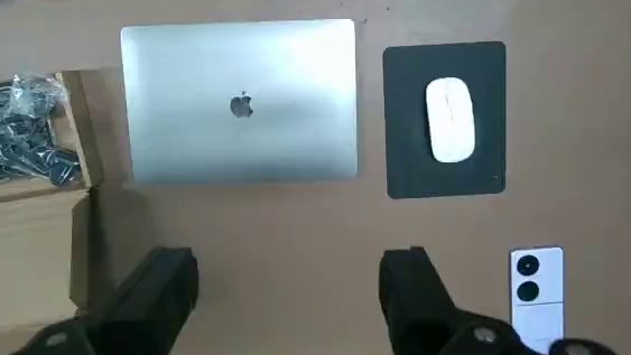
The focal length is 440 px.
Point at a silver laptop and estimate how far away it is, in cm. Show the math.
Pixel: (242, 101)
Endpoints: (126, 106), (355, 98)
Apparent span = √((355 - 126)² + (106 - 98)²) = 229 px
Real span ≈ 30.4 cm
Depth = focal length × real span / apparent span = 440 × 30.4 / 229 = 58.4 cm
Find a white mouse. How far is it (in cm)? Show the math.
Pixel: (449, 105)
Endpoints: (446, 77), (455, 161)
Apparent span = √((455 - 446)² + (161 - 77)²) = 84 px
Real span ≈ 11.3 cm
Depth = focal length × real span / apparent span = 440 × 11.3 / 84 = 59.2 cm
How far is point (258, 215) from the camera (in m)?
0.602
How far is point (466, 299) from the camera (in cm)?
62.0
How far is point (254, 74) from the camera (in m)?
0.570
